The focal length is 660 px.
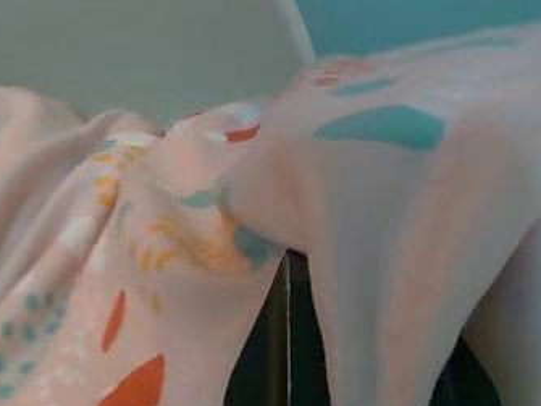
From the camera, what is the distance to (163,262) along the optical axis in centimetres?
13.5

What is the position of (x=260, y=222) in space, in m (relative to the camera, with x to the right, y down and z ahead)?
(-0.002, 0.003, 0.099)

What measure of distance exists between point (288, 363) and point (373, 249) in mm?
16

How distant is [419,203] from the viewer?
7.9 cm

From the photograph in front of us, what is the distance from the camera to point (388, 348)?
0.230 feet

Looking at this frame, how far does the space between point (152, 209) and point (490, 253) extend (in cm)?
9.4

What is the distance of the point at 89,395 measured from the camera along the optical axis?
0.141m

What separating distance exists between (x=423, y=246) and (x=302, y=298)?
1.5cm

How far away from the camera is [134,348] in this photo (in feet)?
0.448

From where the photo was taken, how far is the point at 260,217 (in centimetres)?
9.9

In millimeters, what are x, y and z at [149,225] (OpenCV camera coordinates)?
(-27, 5, 146)

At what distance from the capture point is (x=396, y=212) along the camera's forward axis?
7.8cm

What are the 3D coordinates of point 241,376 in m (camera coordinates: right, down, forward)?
(-0.003, 0.018, 0.072)

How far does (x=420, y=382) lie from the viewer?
6.8cm

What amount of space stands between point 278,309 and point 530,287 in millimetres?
38

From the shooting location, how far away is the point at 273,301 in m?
0.076
